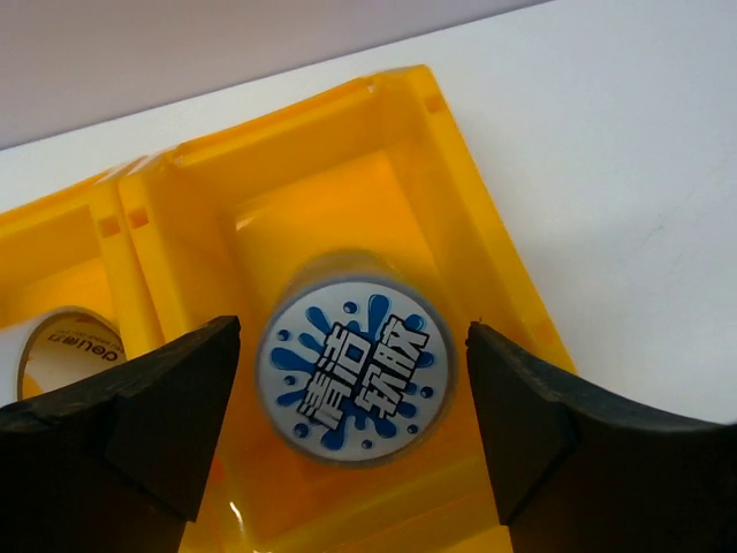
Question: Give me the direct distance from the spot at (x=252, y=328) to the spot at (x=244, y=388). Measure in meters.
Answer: 0.04 meters

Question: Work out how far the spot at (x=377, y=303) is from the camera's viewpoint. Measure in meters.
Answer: 0.14 meters

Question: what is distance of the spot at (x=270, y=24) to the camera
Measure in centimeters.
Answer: 23 centimeters

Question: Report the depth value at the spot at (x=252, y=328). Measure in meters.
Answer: 0.21 meters

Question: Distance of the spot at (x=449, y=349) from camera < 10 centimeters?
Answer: nope

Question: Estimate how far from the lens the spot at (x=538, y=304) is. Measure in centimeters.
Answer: 14 centimeters

